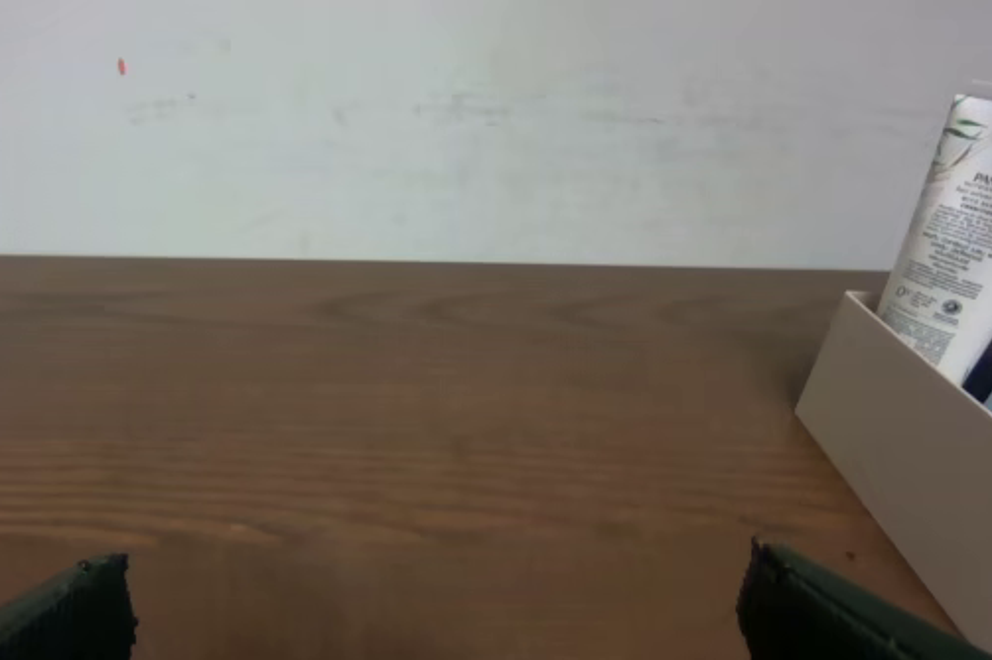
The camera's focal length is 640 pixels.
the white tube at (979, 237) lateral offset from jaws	right 0.27 metres
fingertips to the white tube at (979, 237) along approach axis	0.24 metres
